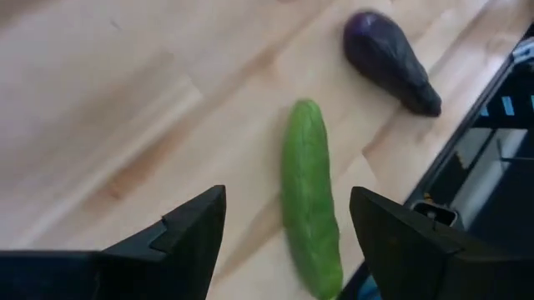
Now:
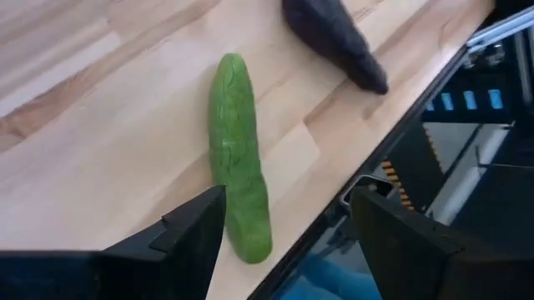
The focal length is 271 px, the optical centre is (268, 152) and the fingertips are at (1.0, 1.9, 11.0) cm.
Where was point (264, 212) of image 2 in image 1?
[337, 252]
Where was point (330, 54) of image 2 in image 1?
[387, 85]
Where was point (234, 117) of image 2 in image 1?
[313, 166]
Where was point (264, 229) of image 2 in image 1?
[337, 268]
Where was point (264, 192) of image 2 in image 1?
[337, 234]
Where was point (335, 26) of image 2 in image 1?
[399, 61]
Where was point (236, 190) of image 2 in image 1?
[314, 234]
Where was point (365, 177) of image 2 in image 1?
[423, 203]
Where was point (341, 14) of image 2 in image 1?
[404, 50]
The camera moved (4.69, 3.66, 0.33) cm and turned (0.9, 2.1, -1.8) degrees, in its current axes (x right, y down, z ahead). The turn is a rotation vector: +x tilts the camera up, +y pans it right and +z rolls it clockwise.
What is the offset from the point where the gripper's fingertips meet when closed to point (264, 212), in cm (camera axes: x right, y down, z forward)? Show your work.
Match in image 1: (337, 252)
Lens distortion: small
Corrected for the turn = (337, 252) rotated by (-0.9, -2.1, 1.8) degrees = (324, 258)
Disparity in x = 324 - 264 = 60 px
Pixels from centre = 324 - 268 = 56 px
Depth = (focal length * move right - pixels from centre * move ahead) / disparity = (271 * 4.69 - 56 * 0.33) / 60 = (1270.99 - 18.48) / 60 = 1252.51 / 60 = 20.9 cm
Right of the camera = (x - centre x) * depth / focal length = (264 - 268) * 20.9 / 271 = -0.3 cm
Down from the camera = (y - centre y) * depth / focal length = (212 - 152) * 20.9 / 271 = 4.6 cm
Offset = (right, down, depth) - fingertips = (-0.3, 4.6, 20.9) - (1.0, 1.9, 11.0) = (-1.3, 2.7, 9.9) cm
Between the fingers? no
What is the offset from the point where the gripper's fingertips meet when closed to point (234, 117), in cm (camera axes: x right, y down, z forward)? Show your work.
Match in image 1: (313, 166)
Lens distortion: small
Corrected for the turn = (313, 166) rotated by (-0.9, -2.1, 1.8) degrees = (302, 171)
Disparity in x = 302 - 234 = 68 px
Pixels from centre = 302 - 268 = 34 px
Depth = (focal length * move right - pixels from centre * move ahead) / disparity = (271 * 4.69 - 34 * 0.33) / 68 = (1270.99 - 11.22) / 68 = 1259.77 / 68 = 18.5 cm
Right of the camera = (x - centre x) * depth / focal length = (234 - 268) * 18.5 / 271 = -2.3 cm
Down from the camera = (y - centre y) * depth / focal length = (117 - 152) * 18.5 / 271 = -2.4 cm
Offset = (right, down, depth) - fingertips = (-2.3, -2.4, 18.5) - (1.0, 1.9, 11.0) = (-3.3, -4.3, 7.5) cm
Between the fingers? no
